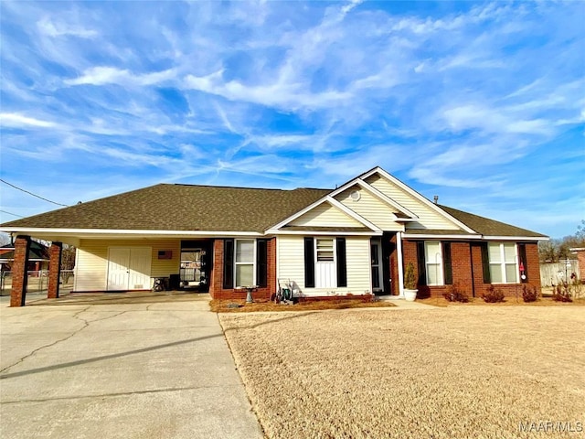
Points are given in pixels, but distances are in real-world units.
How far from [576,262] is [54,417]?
32296 mm

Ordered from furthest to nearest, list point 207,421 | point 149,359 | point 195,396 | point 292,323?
point 292,323
point 149,359
point 195,396
point 207,421

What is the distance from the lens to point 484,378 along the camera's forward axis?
481cm

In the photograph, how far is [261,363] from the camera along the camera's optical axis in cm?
547

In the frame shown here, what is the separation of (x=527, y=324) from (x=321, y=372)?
6.87 meters

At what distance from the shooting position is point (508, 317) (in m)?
10.0

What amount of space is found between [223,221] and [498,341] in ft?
33.4

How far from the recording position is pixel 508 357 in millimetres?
5895

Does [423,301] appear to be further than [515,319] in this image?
Yes

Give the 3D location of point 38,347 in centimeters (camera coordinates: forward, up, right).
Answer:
(664, -239, -476)

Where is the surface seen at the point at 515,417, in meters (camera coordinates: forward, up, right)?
(3.63, -2.03, 2.28)

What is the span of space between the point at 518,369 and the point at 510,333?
311 centimetres

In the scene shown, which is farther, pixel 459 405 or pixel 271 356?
pixel 271 356

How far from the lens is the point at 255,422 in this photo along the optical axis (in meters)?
3.55

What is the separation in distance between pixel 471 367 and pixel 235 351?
12.4ft

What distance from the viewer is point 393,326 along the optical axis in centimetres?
880

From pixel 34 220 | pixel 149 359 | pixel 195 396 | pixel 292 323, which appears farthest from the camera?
pixel 34 220

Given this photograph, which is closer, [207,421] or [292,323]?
[207,421]

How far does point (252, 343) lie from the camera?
679 cm

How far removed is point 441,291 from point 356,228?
4.75 m

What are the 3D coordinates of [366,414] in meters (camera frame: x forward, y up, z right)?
(3.70, -2.04, 0.78)

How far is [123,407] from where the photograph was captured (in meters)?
3.93

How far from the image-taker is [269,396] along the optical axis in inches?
163
